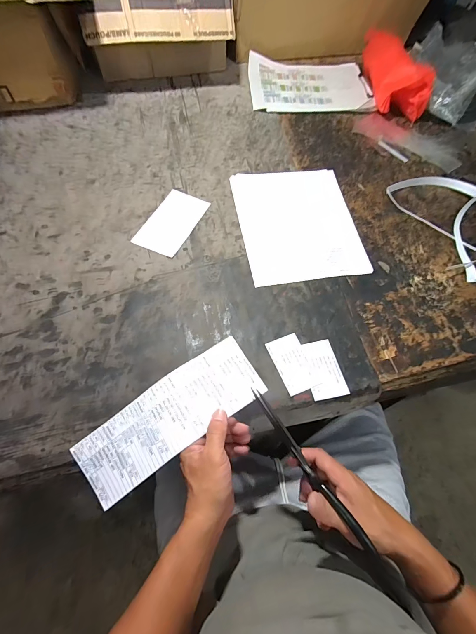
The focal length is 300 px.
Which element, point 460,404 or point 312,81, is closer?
point 312,81

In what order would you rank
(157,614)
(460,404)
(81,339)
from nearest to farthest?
(157,614) → (81,339) → (460,404)

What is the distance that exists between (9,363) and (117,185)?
390mm

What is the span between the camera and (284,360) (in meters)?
0.454

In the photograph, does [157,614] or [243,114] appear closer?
[157,614]

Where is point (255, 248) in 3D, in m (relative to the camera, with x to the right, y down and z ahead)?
(0.033, -0.128, 0.555)

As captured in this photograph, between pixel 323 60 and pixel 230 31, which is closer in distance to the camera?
pixel 230 31

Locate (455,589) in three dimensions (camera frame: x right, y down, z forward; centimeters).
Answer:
(21.8, 27.3, 29.6)

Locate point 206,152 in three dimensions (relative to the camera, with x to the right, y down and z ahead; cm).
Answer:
(-7.2, -37.3, 66.9)

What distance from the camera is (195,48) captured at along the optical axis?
0.730 m

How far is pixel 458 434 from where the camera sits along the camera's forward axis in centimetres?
124.6

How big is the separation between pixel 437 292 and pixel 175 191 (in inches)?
21.03

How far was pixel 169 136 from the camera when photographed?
2.253 feet

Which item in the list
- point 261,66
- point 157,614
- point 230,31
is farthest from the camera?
point 261,66

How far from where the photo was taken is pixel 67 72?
655mm

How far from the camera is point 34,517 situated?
1004 millimetres

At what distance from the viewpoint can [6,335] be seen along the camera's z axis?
0.453m

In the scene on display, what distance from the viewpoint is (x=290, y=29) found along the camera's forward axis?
0.818 metres

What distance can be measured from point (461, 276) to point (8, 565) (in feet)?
4.891

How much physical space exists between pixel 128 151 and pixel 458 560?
63.46 inches

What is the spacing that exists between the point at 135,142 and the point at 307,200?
40.7 centimetres

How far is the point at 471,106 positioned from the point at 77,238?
0.947 metres

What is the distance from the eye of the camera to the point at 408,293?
520mm
